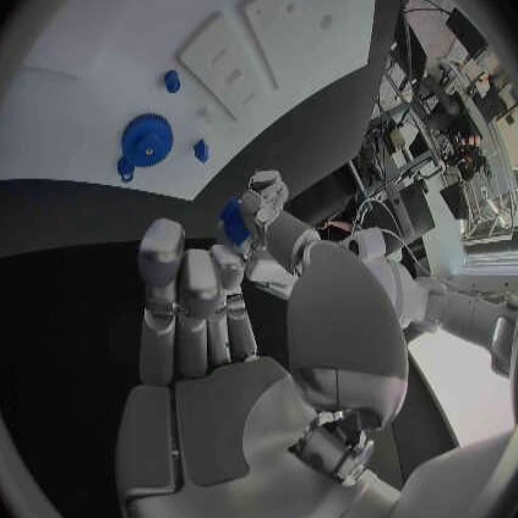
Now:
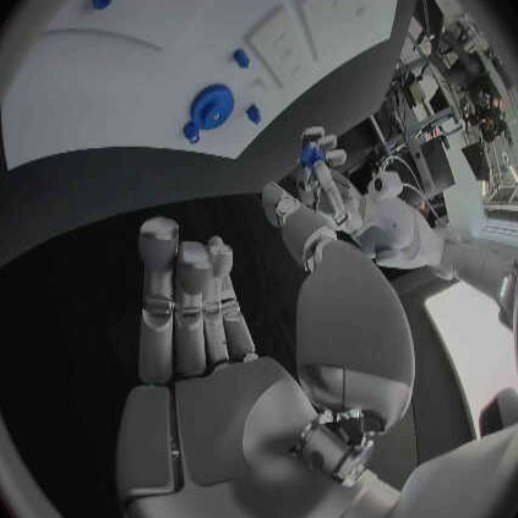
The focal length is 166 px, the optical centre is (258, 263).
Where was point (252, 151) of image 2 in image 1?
[213, 193]
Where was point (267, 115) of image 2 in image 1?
[223, 153]
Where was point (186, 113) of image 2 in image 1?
[117, 146]
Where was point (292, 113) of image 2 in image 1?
[254, 152]
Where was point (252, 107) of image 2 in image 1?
[201, 142]
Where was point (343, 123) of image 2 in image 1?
[318, 166]
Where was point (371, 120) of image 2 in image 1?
[350, 166]
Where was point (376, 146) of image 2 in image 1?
[356, 193]
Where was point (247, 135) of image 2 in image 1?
[200, 174]
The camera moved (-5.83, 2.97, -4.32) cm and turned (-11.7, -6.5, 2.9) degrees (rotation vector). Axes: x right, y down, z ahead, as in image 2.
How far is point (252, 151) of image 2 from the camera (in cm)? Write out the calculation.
In image 1: (213, 193)
Lens distortion: too large to triangulate
Estimated depth ≈ 37.4 cm
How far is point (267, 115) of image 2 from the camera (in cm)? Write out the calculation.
In image 1: (223, 153)
Lens distortion: too large to triangulate
Estimated depth ≈ 26.5 cm
